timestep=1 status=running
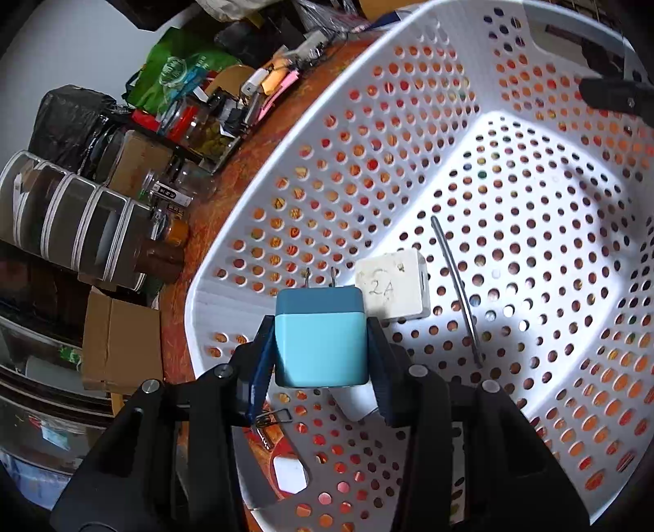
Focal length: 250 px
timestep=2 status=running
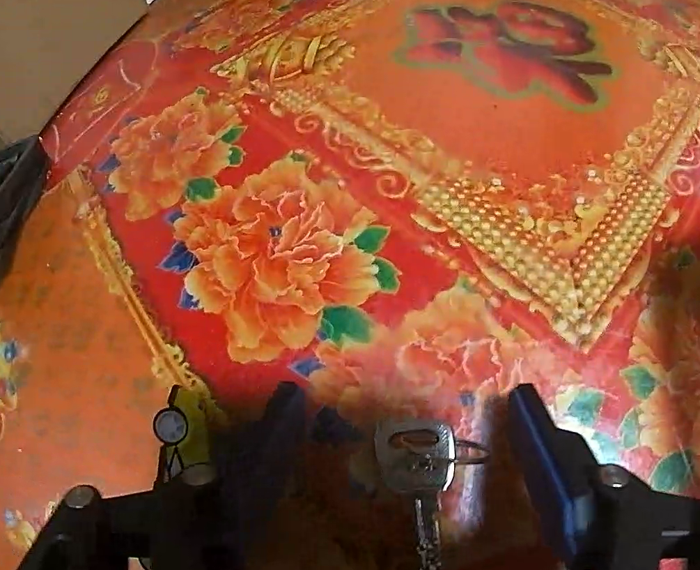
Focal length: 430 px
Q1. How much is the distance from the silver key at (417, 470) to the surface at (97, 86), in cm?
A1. I'd say 35.7 cm.

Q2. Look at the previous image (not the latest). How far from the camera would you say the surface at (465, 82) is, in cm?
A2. Somewhere near 14.5 cm.

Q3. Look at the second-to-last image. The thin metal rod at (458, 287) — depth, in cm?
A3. The camera is 15.2 cm from the thin metal rod at (458, 287).

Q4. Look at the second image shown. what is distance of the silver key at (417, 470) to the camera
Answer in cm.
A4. It's 11.7 cm away.

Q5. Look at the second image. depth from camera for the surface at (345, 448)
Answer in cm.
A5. About 13.3 cm from the camera.

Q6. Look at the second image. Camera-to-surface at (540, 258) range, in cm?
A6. Depth: 15.0 cm.

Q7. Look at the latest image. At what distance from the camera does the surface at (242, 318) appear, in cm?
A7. The surface at (242, 318) sits about 16.2 cm away.

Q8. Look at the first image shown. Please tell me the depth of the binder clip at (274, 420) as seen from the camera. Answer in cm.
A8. Its depth is about 12.3 cm.

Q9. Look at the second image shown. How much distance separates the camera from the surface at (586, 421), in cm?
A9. Looks like 12.1 cm.

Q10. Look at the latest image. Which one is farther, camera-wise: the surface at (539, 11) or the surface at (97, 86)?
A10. It's the surface at (97, 86).

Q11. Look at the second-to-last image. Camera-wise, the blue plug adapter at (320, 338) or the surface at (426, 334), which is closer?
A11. The blue plug adapter at (320, 338) is nearer the lens.

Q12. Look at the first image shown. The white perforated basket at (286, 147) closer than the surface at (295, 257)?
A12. yes

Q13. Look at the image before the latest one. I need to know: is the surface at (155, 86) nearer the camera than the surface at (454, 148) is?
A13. no

